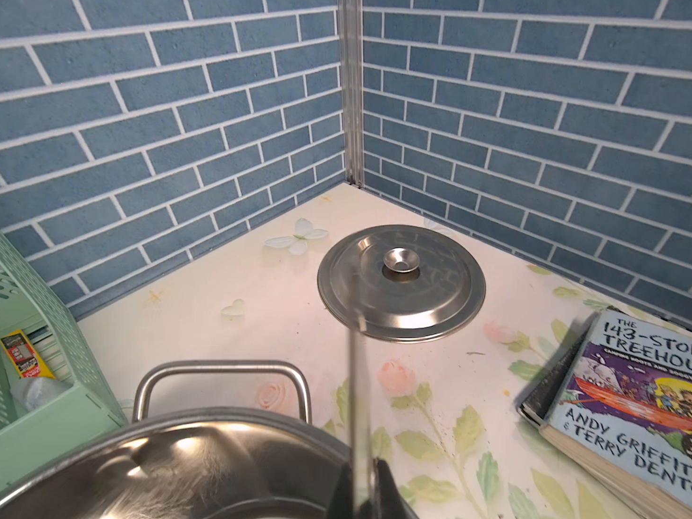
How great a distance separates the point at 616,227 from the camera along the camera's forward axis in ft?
1.502

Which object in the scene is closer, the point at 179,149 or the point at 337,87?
the point at 179,149

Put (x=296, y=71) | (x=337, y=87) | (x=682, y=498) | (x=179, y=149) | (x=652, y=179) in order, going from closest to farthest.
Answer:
(x=682, y=498) → (x=652, y=179) → (x=179, y=149) → (x=296, y=71) → (x=337, y=87)

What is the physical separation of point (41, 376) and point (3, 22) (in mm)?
353

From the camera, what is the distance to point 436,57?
1.780 feet

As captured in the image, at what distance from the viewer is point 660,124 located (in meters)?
0.382

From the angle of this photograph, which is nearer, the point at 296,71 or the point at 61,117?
the point at 61,117

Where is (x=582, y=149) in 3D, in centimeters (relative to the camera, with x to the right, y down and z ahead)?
(34.0, -14.6, 44.9)

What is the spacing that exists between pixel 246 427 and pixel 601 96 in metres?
0.538

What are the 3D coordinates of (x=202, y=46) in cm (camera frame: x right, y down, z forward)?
(-20.1, -27.9, 48.8)

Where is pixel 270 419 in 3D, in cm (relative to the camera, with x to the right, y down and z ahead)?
(-4.2, 8.6, 17.8)

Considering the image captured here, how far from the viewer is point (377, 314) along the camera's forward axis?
0.427 metres

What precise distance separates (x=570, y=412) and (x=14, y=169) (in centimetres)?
65.3

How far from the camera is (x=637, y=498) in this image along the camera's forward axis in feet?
0.794

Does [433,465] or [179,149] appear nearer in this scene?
[433,465]

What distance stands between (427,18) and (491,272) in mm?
393

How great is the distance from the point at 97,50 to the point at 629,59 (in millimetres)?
632

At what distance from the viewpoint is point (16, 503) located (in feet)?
0.493

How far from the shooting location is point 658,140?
15.32 inches

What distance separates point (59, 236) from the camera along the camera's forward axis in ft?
1.467

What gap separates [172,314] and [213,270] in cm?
9.4

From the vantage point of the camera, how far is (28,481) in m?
0.153

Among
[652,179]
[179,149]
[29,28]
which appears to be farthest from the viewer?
[179,149]
